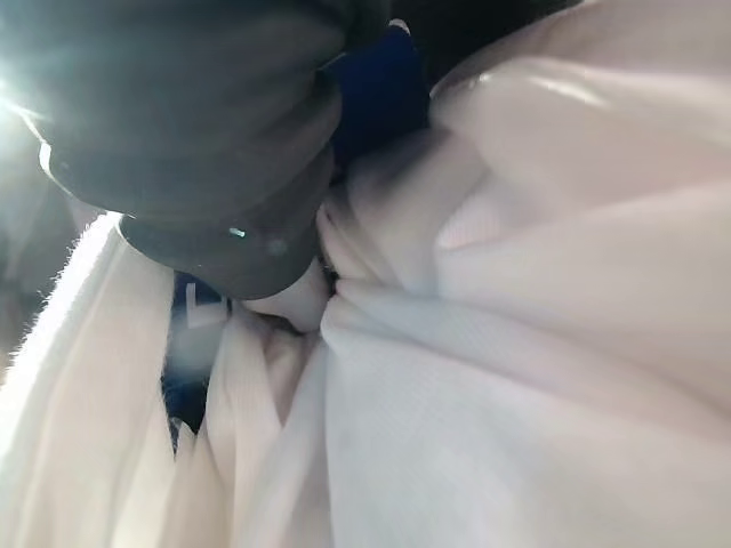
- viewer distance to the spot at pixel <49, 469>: 0.06 meters
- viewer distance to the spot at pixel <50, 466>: 0.06 meters
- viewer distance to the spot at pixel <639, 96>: 0.05 meters
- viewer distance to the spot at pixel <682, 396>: 0.04 meters
